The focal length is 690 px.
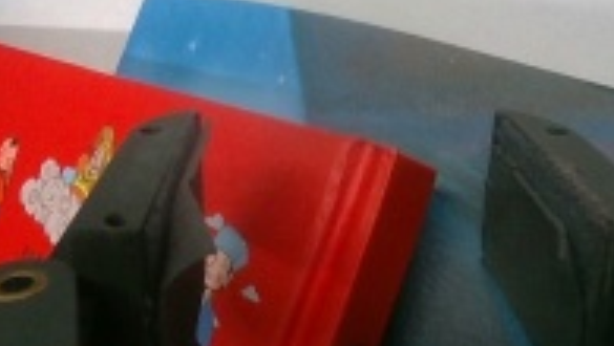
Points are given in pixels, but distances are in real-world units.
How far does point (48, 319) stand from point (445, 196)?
0.070 m

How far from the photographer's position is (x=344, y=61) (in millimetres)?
126

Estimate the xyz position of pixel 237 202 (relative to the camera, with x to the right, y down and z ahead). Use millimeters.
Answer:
(-12, 5, 115)

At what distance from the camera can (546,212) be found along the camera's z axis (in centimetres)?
7.9

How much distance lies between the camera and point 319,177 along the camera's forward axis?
0.347ft

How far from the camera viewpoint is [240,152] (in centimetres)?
11.7

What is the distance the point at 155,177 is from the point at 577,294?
0.158 ft

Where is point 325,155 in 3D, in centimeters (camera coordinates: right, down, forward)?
(0.3, -0.3, 10.6)

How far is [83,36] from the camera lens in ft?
0.661

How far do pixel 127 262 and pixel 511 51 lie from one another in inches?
4.27

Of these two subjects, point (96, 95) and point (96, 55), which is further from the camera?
point (96, 55)

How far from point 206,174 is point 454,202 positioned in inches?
1.66

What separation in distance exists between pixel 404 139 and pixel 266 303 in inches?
1.45

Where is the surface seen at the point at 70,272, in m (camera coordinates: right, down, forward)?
(-0.024, 0.010, 0.070)

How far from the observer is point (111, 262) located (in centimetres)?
7.1

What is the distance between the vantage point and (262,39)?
0.137 metres

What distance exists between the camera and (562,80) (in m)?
0.110

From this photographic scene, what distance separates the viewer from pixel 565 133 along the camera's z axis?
88 millimetres

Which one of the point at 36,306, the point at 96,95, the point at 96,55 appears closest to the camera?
the point at 36,306

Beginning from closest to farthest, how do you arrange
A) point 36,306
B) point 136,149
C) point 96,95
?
1. point 36,306
2. point 136,149
3. point 96,95

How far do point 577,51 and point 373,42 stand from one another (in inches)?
1.97

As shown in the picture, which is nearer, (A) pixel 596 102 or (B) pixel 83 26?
(A) pixel 596 102

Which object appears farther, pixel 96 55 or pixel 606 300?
pixel 96 55
